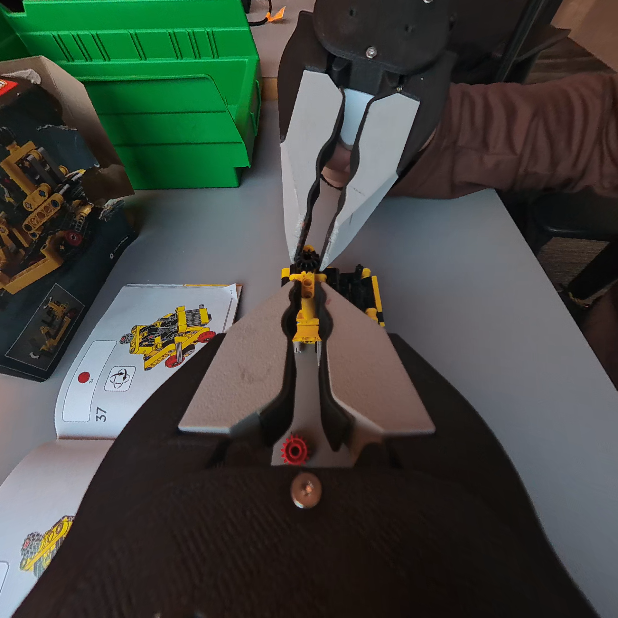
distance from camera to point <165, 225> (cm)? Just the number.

25.9

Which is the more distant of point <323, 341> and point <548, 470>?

point <548, 470>

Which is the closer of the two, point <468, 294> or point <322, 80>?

point <322, 80>

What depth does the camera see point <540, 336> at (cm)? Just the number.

19.7

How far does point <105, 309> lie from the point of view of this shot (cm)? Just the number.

21.2

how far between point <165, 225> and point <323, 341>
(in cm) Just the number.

23.4

